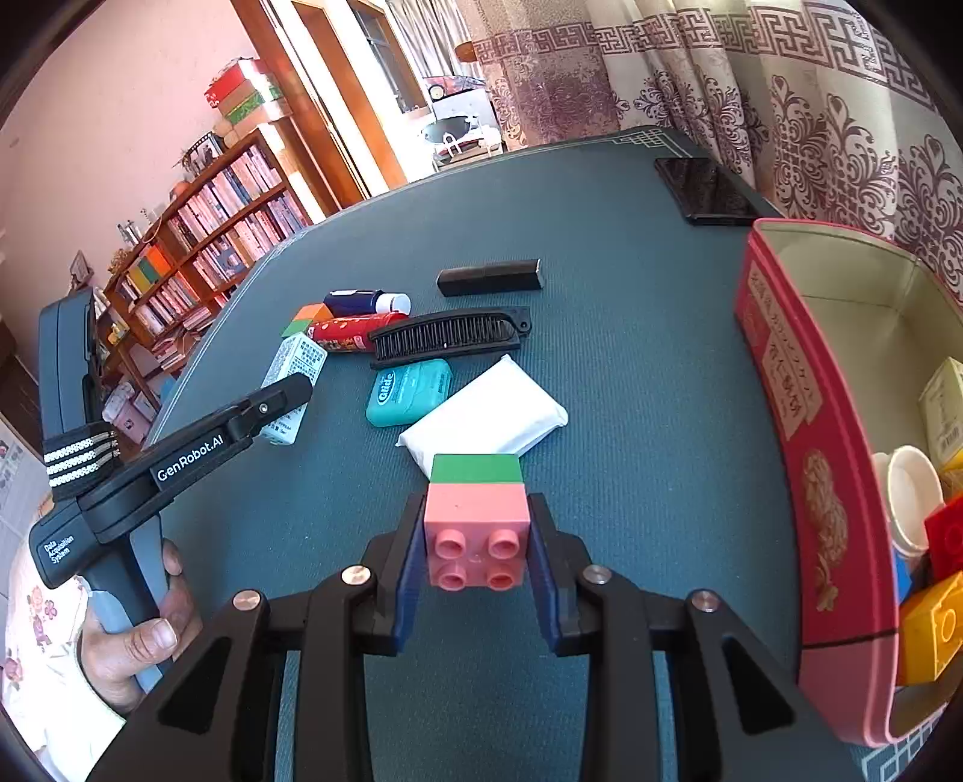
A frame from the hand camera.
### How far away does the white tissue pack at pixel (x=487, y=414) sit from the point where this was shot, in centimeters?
Estimated at 18.2 cm.

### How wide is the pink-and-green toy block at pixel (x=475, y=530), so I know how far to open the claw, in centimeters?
3.0 cm or so.

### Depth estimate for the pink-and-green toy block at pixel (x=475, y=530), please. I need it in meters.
Estimated at 0.101 m.

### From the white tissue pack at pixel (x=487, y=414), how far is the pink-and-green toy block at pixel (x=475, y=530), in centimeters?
Approximately 8.7 cm.

